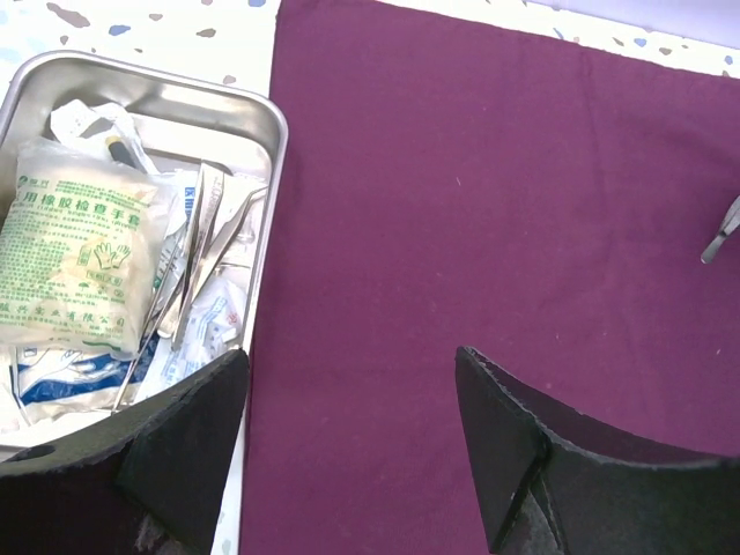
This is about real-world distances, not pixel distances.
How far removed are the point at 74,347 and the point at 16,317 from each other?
0.031m

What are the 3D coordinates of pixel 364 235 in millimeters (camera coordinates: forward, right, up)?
(333, -9, 34)

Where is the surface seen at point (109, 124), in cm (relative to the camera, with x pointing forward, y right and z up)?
(30.0, -18.1, 10.6)

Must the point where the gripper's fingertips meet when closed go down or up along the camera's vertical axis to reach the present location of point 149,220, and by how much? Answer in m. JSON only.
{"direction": "up", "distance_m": 0.061}

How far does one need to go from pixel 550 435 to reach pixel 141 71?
315 mm

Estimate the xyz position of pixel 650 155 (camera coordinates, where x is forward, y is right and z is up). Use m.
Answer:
(0.428, 0.262, 0.121)

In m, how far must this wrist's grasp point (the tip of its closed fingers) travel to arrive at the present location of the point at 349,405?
0.161

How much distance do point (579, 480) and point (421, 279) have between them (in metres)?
0.273

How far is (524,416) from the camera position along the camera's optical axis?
89 mm

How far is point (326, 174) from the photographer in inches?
13.31

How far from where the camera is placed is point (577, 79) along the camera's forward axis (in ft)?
1.409

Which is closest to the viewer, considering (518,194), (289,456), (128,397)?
(128,397)

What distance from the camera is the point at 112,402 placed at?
0.257m

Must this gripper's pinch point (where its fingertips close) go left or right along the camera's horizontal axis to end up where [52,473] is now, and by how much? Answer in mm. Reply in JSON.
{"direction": "left", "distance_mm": 34}

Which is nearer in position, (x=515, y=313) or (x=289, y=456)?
(x=289, y=456)

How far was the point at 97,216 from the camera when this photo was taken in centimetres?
24.9

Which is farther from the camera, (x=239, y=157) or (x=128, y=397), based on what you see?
(x=239, y=157)

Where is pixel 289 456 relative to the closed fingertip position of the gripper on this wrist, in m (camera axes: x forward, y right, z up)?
(0.132, -0.047, -0.085)

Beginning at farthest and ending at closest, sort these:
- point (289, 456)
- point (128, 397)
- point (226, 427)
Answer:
point (289, 456) → point (128, 397) → point (226, 427)

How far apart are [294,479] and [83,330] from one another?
5.82 inches

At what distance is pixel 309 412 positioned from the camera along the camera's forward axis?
0.952 ft

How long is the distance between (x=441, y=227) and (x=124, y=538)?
0.304 metres

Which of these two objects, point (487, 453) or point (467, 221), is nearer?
point (487, 453)

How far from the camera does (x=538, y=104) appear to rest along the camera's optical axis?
40.9cm

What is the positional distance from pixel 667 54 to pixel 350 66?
14.14 inches

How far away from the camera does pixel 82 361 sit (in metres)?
0.252

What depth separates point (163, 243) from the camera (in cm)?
27.7
